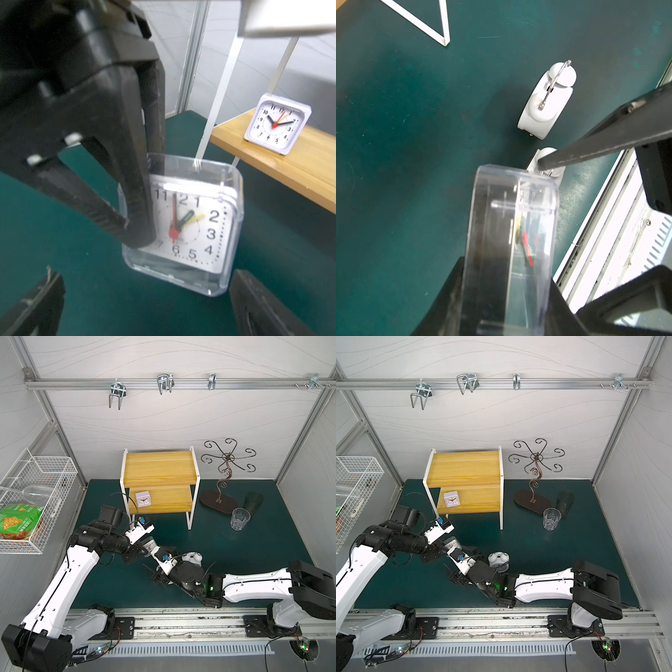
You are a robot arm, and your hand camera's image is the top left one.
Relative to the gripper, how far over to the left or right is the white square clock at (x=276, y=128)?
7 inches right to line up with the white square clock at (x=276, y=128).
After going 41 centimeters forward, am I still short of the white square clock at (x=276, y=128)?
no
